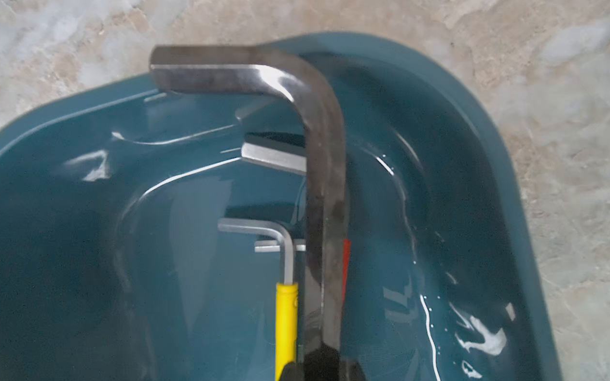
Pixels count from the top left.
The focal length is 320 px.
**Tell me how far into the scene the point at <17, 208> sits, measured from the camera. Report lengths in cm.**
approximately 11.4 cm

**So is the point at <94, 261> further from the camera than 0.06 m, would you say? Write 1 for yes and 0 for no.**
1

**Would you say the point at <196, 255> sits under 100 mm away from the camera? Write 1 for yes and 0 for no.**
0

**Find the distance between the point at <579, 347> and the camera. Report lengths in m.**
approximately 0.146 m

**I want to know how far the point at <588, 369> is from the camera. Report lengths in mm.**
approximately 146 mm

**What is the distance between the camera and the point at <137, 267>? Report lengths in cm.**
approximately 15.5 cm

